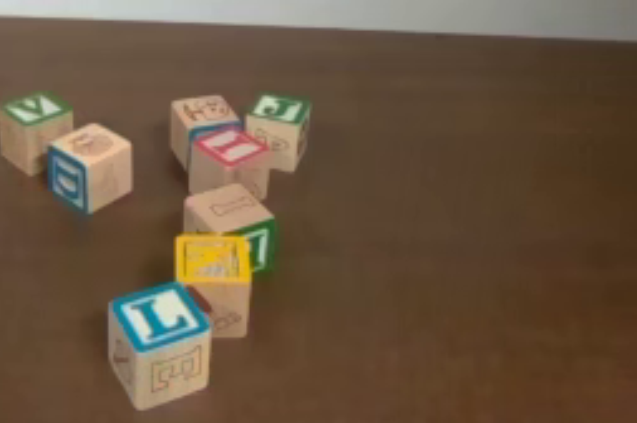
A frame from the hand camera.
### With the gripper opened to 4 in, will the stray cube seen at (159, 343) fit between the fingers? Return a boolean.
True

